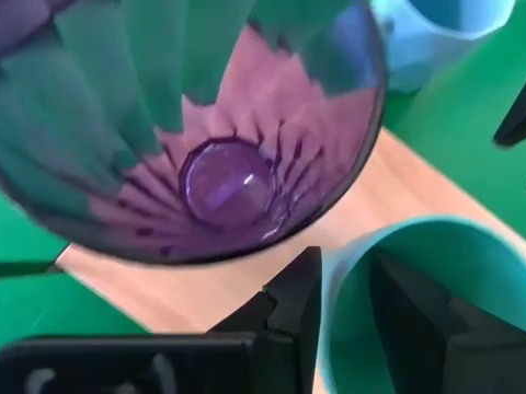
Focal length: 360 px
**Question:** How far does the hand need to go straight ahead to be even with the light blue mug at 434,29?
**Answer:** 14.5cm.

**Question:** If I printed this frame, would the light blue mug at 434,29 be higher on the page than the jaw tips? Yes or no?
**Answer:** Yes.

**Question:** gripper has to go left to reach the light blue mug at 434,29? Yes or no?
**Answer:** No.

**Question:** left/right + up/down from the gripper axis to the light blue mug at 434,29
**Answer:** Right 6.4cm, then up 8.1cm.

